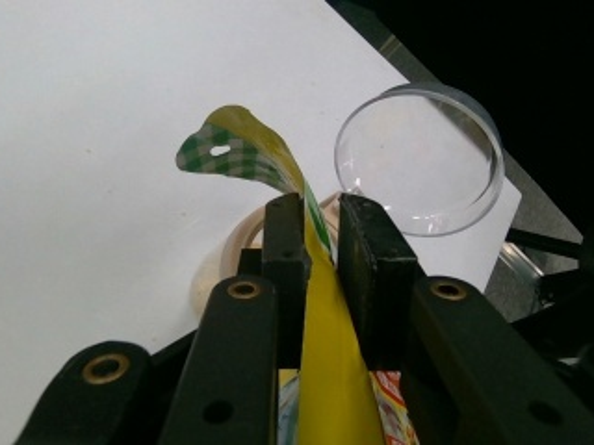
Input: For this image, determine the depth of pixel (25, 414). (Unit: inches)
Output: about 8.4in
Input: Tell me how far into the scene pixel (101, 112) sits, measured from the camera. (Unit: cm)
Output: about 28.3cm
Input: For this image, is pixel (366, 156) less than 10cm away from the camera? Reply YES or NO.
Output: NO
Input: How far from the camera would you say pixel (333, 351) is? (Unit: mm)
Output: about 81mm
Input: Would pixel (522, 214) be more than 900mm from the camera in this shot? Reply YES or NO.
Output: YES
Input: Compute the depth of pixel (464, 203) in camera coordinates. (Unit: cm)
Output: about 20.0cm
